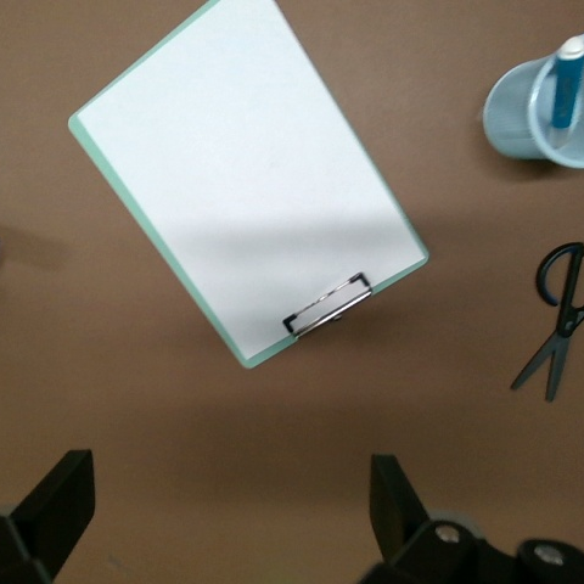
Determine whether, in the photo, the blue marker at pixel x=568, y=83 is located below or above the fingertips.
above

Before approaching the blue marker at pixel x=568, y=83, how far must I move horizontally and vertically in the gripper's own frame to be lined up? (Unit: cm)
right 22.2 cm, then up 18.6 cm

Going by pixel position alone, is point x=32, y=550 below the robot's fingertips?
yes

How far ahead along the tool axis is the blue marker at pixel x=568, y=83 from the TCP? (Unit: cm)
18.0 cm

